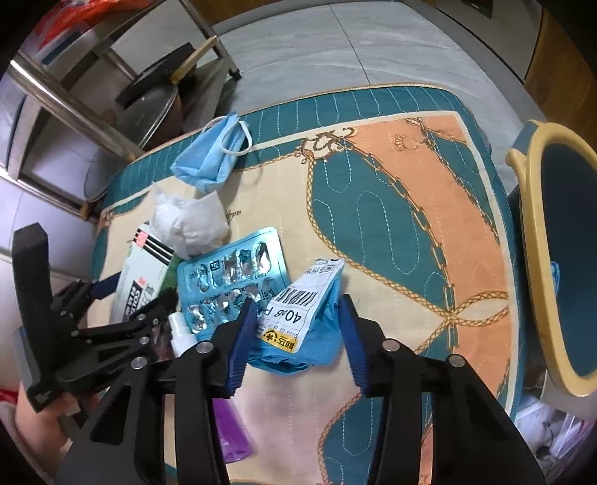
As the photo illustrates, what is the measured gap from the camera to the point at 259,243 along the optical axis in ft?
0.54

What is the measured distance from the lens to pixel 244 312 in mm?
101

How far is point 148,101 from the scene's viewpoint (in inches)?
14.16

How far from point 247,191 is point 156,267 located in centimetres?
10.7

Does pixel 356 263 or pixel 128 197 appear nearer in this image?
pixel 356 263

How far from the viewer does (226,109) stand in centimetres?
59.6

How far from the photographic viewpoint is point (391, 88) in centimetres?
17.4

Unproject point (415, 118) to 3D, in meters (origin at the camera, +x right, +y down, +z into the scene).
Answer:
(0.100, -0.110, 0.157)

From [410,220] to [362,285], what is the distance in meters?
0.06

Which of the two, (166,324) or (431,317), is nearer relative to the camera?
(431,317)

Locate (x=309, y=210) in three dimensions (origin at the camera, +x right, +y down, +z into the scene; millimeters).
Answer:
(8, -27, 170)

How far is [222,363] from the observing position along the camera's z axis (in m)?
0.07

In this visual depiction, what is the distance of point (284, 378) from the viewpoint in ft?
0.46

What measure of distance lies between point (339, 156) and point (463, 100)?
1.809 ft

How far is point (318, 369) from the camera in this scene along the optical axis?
137 millimetres

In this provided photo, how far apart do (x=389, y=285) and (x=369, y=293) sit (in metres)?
0.01

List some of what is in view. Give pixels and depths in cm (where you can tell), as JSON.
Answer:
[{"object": "grey tiled floor", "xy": [335, 45]}, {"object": "table", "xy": [391, 209], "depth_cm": 15.0}, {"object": "purple bottle", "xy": [233, 437], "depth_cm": 13.2}, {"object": "pot lid", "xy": [149, 109], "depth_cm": 33.4}, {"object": "white barcode label", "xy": [298, 324], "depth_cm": 10.4}]

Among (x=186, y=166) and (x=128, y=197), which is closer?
(x=186, y=166)
